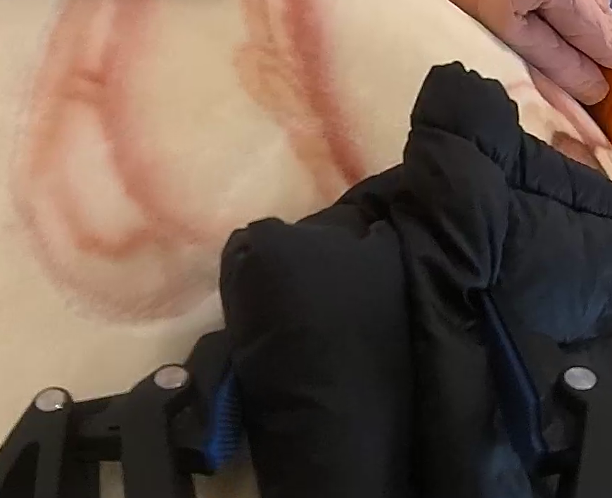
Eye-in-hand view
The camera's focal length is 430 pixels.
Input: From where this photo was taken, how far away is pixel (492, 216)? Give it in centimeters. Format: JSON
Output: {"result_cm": 10.7}
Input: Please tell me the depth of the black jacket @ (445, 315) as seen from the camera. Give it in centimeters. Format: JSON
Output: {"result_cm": 9.9}
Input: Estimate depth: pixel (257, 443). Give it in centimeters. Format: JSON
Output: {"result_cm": 9.0}
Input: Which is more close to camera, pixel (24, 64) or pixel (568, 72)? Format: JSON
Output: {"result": "pixel (24, 64)"}
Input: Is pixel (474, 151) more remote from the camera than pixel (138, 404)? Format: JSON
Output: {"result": true}
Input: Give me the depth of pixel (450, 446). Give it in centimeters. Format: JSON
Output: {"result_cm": 8.4}
